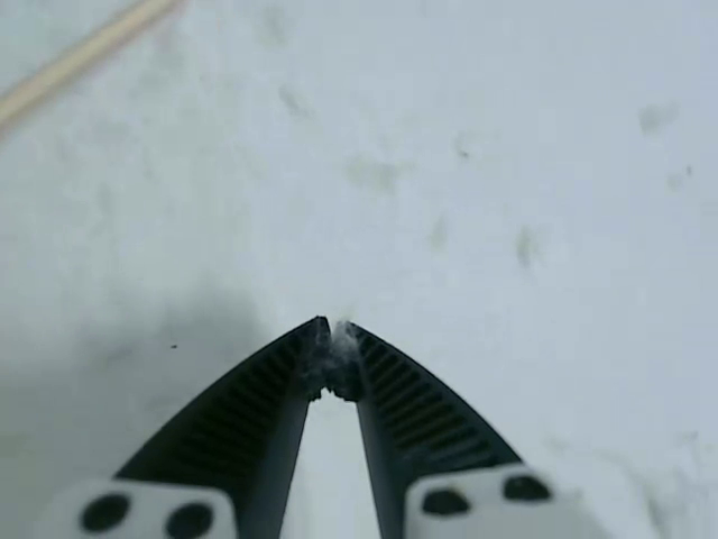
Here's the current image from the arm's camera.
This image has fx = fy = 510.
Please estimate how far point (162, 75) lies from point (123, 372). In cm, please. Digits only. 7.5
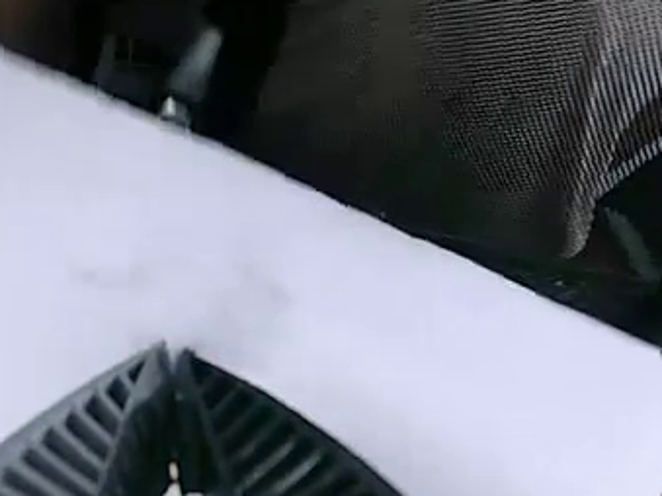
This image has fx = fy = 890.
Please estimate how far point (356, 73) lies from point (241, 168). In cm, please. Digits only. 20.2
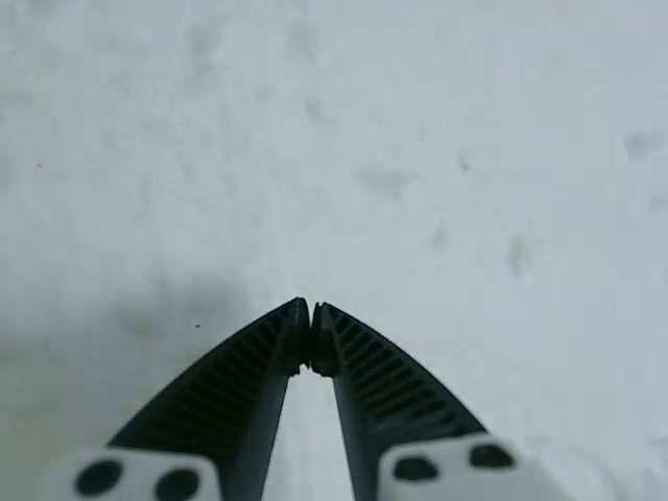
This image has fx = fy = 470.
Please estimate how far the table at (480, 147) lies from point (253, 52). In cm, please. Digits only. 8.2
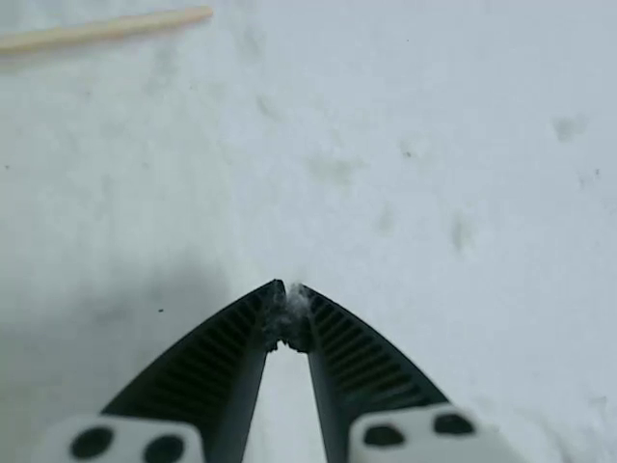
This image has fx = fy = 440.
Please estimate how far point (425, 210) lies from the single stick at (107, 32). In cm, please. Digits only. 12.0
